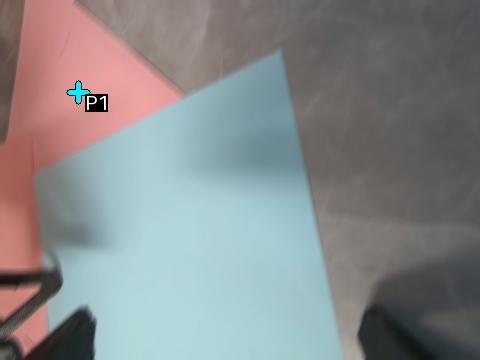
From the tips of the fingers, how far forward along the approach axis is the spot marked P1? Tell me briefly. Something like 15.1 cm.
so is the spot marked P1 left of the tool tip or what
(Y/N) Y
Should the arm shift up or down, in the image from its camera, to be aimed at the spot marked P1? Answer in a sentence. It's up.
